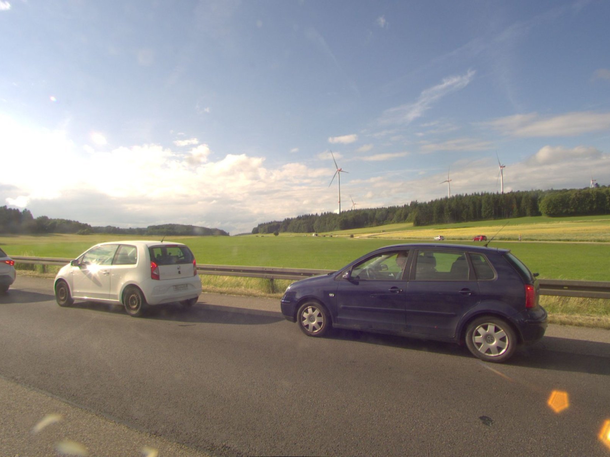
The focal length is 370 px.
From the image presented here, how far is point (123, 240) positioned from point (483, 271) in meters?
7.00

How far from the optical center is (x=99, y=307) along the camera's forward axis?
26.5 ft

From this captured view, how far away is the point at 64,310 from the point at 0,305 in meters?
1.80

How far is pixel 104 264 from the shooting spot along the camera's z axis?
26.1 feet

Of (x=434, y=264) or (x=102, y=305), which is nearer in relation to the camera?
(x=434, y=264)

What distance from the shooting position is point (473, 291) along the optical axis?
4.80 meters

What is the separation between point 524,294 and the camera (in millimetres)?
4595

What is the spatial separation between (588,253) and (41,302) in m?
61.5

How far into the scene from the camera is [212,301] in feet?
29.5

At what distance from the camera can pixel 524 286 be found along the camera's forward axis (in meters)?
4.61

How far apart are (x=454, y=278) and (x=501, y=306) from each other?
3.44 feet

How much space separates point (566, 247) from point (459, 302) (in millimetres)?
74494

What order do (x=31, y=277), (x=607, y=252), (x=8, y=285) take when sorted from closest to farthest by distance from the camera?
1. (x=8, y=285)
2. (x=31, y=277)
3. (x=607, y=252)

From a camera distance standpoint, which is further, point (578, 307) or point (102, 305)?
point (578, 307)

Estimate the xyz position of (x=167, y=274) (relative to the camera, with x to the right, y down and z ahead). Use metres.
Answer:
(-2.79, 0.89, 7.43)

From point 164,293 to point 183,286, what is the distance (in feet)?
1.83

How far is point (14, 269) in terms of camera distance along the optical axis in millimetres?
10079

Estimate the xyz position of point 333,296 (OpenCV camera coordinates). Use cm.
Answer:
(41, 99, 566)

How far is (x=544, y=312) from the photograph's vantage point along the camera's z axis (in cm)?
495

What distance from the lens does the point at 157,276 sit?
23.7 ft

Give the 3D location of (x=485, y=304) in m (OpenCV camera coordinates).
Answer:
(2.21, 0.90, 4.71)

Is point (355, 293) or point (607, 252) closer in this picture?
point (355, 293)

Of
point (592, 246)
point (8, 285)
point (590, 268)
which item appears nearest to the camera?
point (8, 285)
